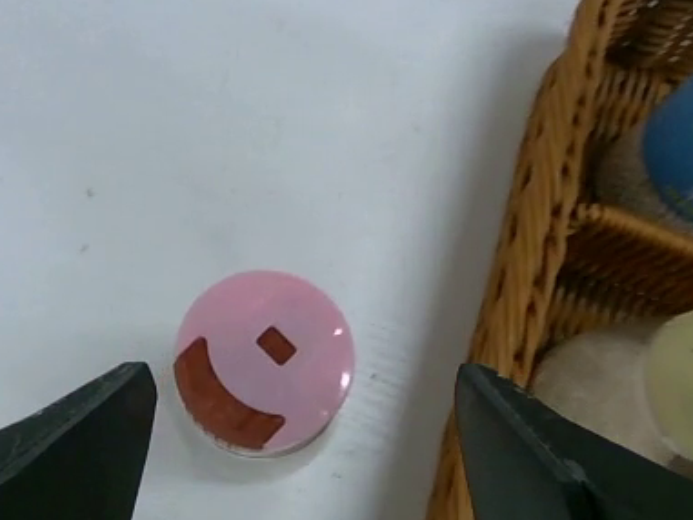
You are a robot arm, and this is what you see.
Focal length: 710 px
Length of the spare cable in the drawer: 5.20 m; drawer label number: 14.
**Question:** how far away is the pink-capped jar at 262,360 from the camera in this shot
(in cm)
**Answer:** Roughly 17.9 centimeters.

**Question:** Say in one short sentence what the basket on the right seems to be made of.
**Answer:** The basket seems to be made of woven wicker.

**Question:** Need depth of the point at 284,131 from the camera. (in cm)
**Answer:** Depth: 31.7 centimeters.

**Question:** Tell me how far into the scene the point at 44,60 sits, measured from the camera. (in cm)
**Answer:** Looks like 31.1 centimeters.

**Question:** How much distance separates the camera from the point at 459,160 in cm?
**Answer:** Roughly 32.6 centimeters.

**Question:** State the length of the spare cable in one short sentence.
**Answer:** The spare cable is 5.20 m long.

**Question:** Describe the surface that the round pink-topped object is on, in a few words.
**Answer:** A plain white surface

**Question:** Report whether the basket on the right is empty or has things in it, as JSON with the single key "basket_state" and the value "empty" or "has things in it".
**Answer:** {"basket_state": "has things in it"}

